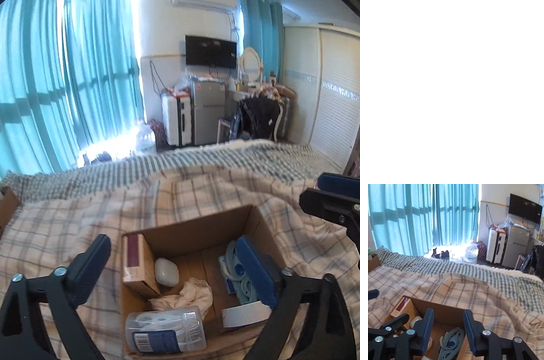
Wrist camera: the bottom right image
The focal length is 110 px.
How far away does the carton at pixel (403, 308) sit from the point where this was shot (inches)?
About 10.2 inches from the camera.
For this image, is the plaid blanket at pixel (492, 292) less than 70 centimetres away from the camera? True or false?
True.
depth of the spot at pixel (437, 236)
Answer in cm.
230.1 centimetres, roughly.
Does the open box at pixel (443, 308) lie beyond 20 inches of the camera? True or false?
False.
